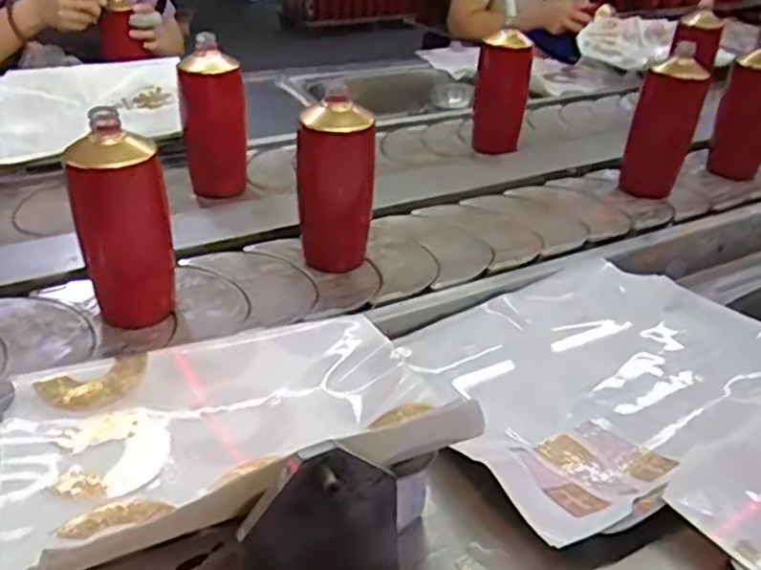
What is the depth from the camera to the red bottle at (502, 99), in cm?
117.1
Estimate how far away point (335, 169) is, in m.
0.73
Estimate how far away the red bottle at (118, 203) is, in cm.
65.2
